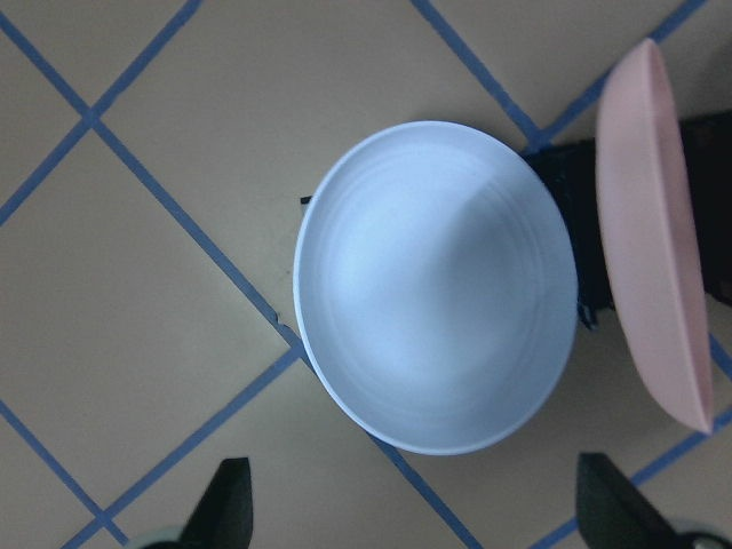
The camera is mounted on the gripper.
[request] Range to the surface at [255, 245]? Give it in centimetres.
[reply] 40
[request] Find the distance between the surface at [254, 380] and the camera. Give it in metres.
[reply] 0.42
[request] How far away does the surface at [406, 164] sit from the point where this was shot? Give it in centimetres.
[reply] 34
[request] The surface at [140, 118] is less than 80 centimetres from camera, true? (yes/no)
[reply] Yes
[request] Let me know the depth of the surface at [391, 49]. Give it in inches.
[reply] 14
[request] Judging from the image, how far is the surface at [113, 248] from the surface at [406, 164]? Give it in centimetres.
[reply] 24
